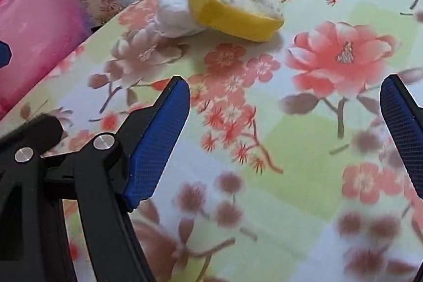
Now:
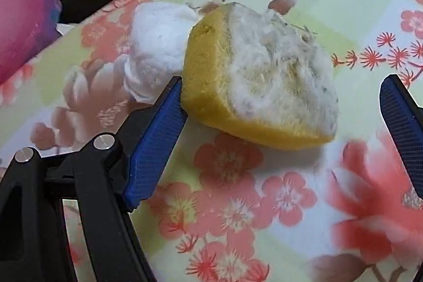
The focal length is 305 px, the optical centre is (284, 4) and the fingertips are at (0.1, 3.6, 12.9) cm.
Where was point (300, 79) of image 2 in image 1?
out of view
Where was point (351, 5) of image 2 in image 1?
out of view
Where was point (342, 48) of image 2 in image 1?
out of view
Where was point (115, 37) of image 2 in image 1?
[143, 15]
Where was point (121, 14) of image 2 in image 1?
[145, 2]
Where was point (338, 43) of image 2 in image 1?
out of view
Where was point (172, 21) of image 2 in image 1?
out of view
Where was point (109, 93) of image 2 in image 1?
[145, 43]
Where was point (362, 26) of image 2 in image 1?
out of view
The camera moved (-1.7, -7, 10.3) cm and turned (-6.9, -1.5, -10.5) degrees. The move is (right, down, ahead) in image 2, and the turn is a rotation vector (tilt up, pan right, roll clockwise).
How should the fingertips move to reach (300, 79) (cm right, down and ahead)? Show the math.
In image 1: out of view, so can't triangulate
Depth by eye ≈ 11.7 cm
Right of the camera = (x − centre x) × depth / focal length = (300 − 284) × 11.7 / 305 = 0.6 cm
Down from the camera = (y − centre y) × depth / focal length = (79 − 4) × 11.7 / 305 = 2.9 cm
From the fingertips = (right, down, depth) − fingertips = (0.6, 2.9, 11.7) − (0.1, 3.6, 12.9) = (0.5, -0.7, -1.2) cm
Between the fingers? yes
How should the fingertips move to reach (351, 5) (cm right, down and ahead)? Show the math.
In image 1: out of view, so can't triangulate
Depth by eye ≈ 20.1 cm
Right of the camera = (x − centre x) × depth / focal length = (351 − 284) × 20.1 / 305 = 4.4 cm
Down from the camera = (y − centre y) × depth / focal length = (5 − 4) × 20.1 / 305 = 0.1 cm
From the fingertips = (right, down, depth) − fingertips = (4.4, 0.1, 20.1) − (0.1, 3.6, 12.9) = (4.3, -3.5, 7.2) cm
Between the fingers? no
